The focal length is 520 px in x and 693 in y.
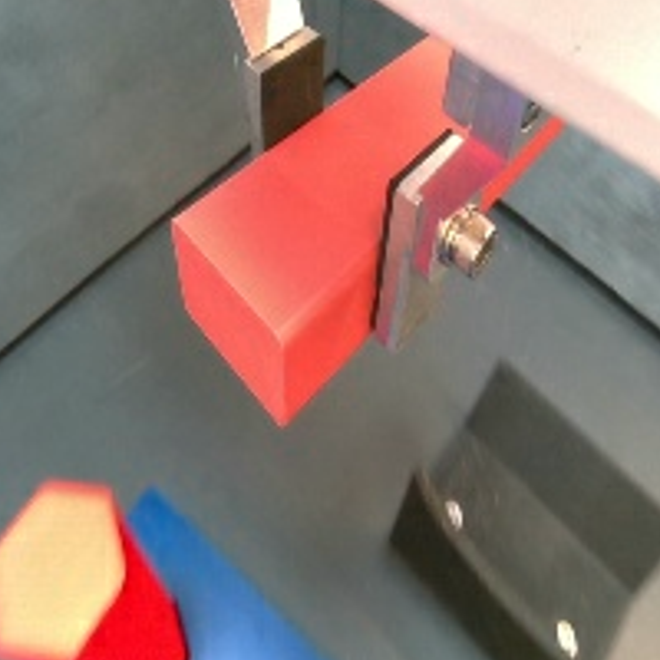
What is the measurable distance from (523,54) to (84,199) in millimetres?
362

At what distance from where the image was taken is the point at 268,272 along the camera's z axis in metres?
0.126

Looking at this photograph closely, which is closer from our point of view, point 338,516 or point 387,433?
point 338,516

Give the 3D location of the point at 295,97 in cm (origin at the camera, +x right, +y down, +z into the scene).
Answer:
(-1.0, -5.0, 15.1)

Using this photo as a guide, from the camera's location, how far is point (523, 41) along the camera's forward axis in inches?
2.72

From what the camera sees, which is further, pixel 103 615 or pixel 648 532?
pixel 648 532

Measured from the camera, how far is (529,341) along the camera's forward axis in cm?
38.0

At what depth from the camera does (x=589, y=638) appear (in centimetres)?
28.4

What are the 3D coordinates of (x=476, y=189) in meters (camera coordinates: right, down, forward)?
(0.032, -0.023, 0.117)

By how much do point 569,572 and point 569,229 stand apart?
20.0cm

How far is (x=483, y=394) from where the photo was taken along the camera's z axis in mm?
331

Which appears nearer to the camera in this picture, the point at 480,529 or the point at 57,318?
the point at 480,529

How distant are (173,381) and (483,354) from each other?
21.7cm

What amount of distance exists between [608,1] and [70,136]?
0.372 meters

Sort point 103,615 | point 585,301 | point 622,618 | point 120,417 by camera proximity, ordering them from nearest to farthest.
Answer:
point 103,615 < point 622,618 < point 120,417 < point 585,301

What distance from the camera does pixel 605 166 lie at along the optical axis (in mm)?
395

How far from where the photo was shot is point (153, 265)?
0.388m

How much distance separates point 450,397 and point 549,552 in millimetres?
94

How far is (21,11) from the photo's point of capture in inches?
13.28

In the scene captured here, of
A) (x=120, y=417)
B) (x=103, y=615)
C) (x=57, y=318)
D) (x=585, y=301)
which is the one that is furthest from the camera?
(x=585, y=301)

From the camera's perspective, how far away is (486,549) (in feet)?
0.994

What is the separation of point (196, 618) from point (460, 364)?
219 mm

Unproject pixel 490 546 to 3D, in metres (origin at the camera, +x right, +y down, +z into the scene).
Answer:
(0.094, 0.096, 0.304)
